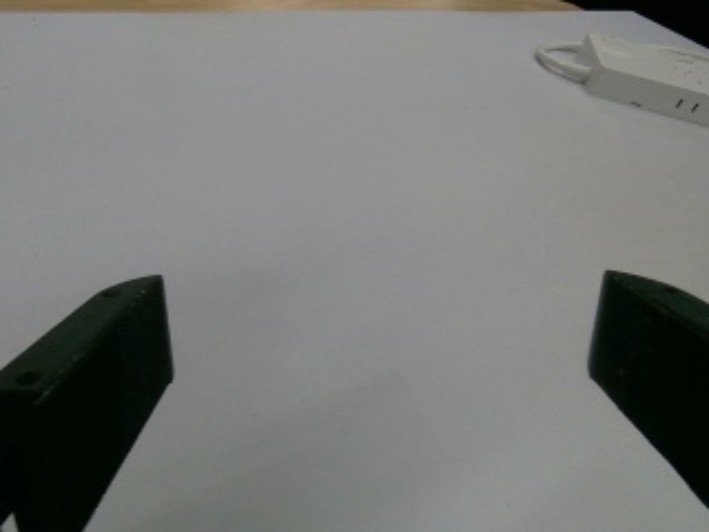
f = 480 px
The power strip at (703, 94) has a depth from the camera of 392mm.
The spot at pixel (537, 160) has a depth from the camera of 309mm.
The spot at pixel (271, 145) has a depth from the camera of 261mm.
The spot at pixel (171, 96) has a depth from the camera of 275mm.
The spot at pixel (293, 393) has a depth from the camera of 163mm.
